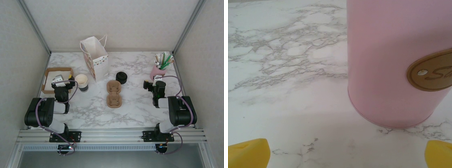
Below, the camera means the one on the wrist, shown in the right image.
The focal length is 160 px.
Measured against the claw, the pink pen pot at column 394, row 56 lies right.
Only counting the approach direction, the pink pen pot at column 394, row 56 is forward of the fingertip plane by 26mm.
